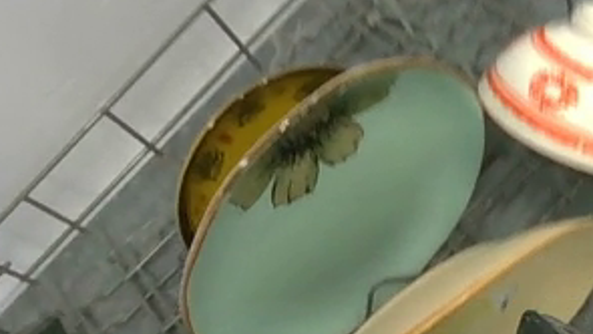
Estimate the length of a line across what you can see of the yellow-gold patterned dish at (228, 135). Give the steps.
Actual size ≈ 10.7 cm
Edges: (176, 210), (299, 68)
Size in pixels = √((299 - 176)² + (210 - 68)²) = 188 px
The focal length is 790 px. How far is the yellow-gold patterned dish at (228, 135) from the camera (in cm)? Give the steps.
Distance from the camera = focal length · actual size / size in pixels = 790 · 10.7 / 188 = 45.0 cm
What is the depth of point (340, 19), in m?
0.60
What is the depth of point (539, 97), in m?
0.40
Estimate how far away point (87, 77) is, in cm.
59.5
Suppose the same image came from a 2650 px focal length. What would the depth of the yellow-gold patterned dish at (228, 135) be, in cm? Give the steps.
Distance from the camera = focal length · actual size / size in pixels = 2650 · 10.7 / 188 = 150.8 cm
